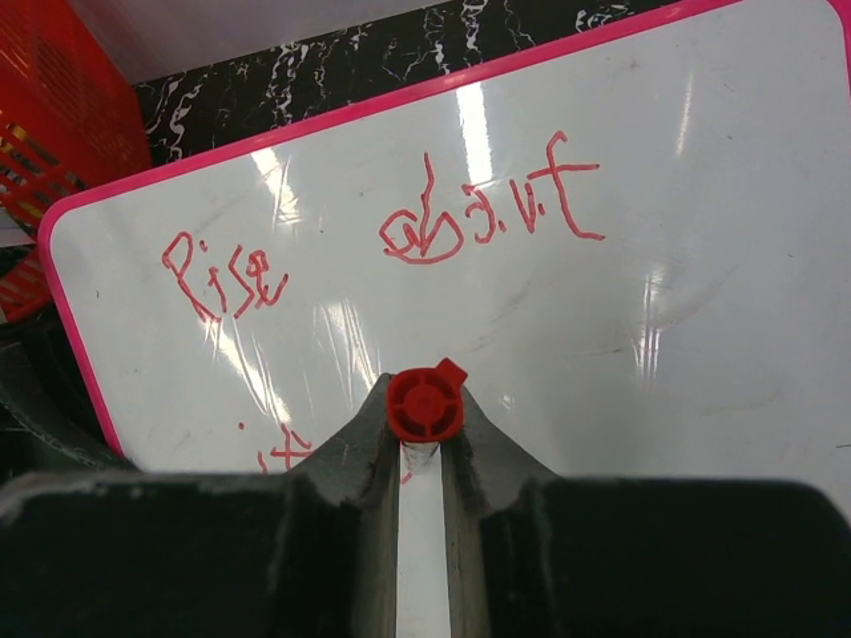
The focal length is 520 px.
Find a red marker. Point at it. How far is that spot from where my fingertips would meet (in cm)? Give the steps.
Where the fingertips would meet: at (424, 392), depth ≈ 14.9 cm
Red marker: at (424, 402), depth ≈ 10.0 cm
Ahead = object depth - fingertip depth = 10.0 - 14.9 = -4.9 cm
Right of the fingertips ≈ 0.1 cm
Down from the fingertips ≈ -0.4 cm
Straight-line distance = √(ahead² + right² + down²) = √((-4.9)² + 0.1² + (-0.4)²) = 4.9 cm
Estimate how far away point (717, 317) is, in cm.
20.6
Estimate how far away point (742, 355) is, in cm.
20.6
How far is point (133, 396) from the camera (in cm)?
25.8
